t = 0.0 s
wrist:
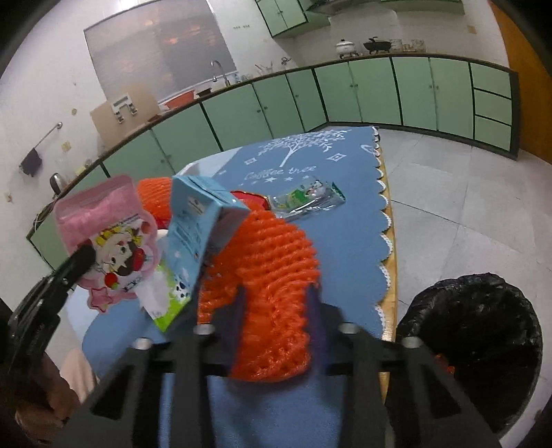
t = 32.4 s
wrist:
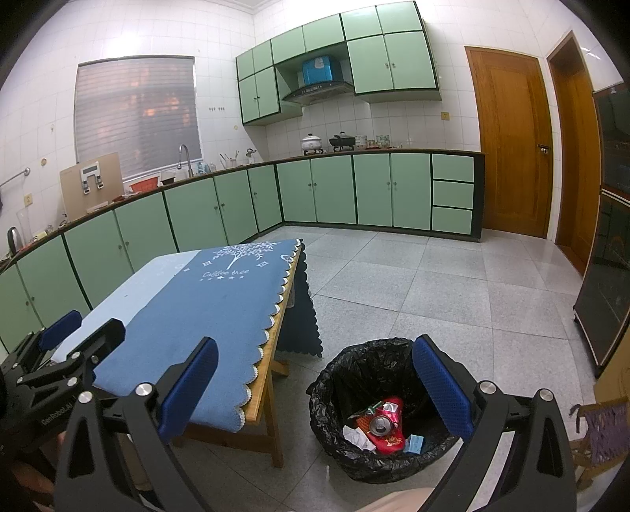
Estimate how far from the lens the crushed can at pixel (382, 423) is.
Approximately 46.4 cm
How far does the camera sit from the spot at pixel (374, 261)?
Approximately 170.6 cm
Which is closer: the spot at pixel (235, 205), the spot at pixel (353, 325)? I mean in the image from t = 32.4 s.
The spot at pixel (353, 325)
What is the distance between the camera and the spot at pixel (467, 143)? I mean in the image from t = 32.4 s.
Approximately 184.7 cm
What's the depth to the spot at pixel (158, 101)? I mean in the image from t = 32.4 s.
Approximately 161.6 cm
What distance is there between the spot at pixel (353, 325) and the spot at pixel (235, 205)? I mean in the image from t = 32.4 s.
Approximately 165.9 cm
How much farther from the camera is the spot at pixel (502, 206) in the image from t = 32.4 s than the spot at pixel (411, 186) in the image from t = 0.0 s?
92.1 cm
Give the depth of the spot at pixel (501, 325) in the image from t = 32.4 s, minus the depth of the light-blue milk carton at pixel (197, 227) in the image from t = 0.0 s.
78.0 cm
